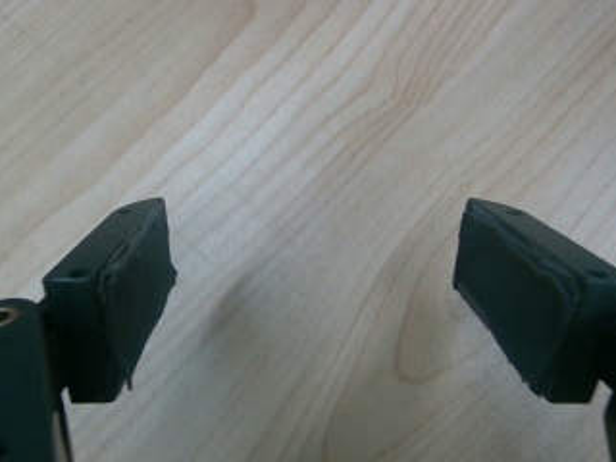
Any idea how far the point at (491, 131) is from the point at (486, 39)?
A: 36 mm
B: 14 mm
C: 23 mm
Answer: A
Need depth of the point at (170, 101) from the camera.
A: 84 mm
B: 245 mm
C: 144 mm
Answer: C
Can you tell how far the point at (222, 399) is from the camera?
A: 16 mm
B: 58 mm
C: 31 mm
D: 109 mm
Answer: D
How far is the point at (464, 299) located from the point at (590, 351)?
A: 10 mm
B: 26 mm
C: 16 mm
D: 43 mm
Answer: D
